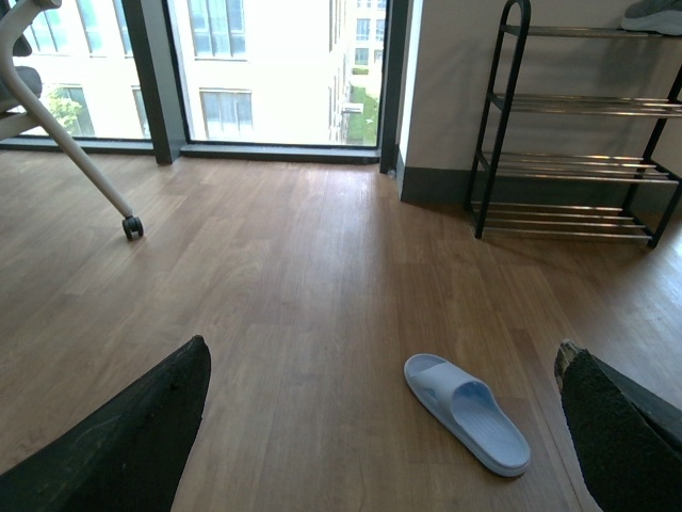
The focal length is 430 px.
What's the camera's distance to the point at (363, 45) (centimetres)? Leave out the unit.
171.8
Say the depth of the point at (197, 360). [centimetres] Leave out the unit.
9.2
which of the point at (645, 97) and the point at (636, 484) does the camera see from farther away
point at (645, 97)
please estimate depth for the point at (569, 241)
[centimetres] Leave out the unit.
114.9
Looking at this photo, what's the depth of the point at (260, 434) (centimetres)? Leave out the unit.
64.4
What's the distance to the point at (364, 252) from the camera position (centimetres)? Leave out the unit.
109.8
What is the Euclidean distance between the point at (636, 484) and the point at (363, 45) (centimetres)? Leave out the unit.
188.4
